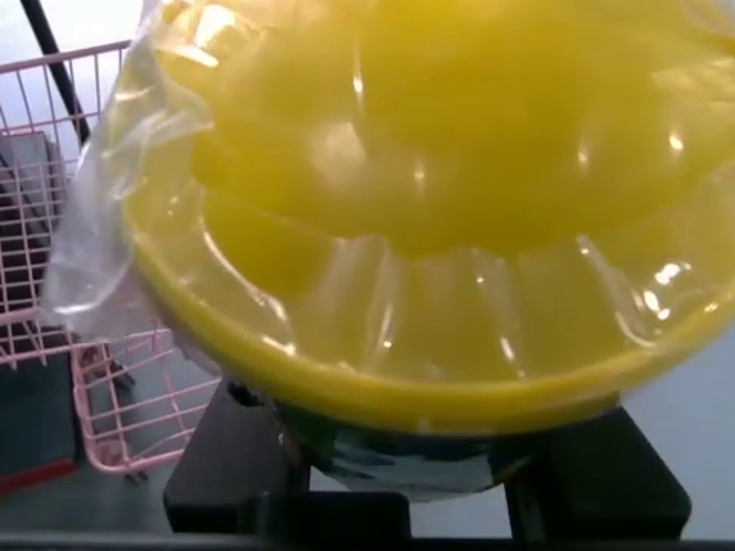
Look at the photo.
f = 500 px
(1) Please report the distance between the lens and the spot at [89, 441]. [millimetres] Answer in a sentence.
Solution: The camera is 892 mm from the spot at [89, 441].
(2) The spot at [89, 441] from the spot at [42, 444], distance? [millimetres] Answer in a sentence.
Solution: I get 76 mm.
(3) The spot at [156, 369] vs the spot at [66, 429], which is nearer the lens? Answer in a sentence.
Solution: The spot at [66, 429] is the nearer one.
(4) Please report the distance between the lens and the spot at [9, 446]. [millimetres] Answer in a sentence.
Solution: The spot at [9, 446] sits about 858 mm away.
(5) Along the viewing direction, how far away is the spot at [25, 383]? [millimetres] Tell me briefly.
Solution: 903 mm from the camera.
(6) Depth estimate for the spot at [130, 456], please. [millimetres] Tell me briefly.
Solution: Roughly 925 mm from the viewpoint.
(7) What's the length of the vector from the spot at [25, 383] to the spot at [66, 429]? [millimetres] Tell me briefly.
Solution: 117 mm
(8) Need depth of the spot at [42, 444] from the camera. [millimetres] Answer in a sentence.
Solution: It's roughly 871 mm from the lens.
